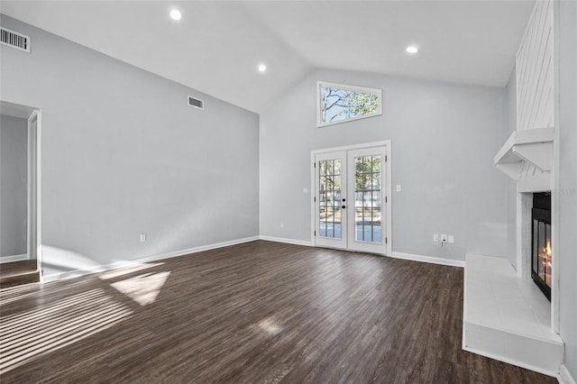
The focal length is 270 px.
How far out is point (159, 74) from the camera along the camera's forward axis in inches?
189

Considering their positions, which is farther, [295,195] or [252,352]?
[295,195]

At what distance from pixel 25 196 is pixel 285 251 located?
4.80 meters

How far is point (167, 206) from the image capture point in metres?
4.95

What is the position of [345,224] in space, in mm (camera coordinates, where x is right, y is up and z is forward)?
(1157, -647, 5406)

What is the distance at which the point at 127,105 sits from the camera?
4418 mm

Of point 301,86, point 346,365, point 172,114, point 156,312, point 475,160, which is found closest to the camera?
point 346,365

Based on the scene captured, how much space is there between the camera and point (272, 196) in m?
6.65

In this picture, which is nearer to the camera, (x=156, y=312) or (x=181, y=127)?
(x=156, y=312)

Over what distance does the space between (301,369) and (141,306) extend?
185 cm

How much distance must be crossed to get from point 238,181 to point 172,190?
5.47ft

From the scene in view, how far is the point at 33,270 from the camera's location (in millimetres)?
4043

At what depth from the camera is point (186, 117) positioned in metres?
5.28

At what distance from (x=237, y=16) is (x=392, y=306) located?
14.8 ft

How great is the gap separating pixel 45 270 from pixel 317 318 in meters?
3.67

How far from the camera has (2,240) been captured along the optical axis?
4.53 meters

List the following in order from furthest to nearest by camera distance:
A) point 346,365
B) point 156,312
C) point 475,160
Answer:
1. point 475,160
2. point 156,312
3. point 346,365

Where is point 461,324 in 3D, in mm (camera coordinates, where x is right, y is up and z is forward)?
(1452, -1118, 2250)

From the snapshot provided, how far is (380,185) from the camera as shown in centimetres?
498

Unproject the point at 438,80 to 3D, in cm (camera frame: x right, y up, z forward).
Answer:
(241, 179, 429)

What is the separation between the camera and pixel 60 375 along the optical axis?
1661mm

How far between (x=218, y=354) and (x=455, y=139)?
4394mm
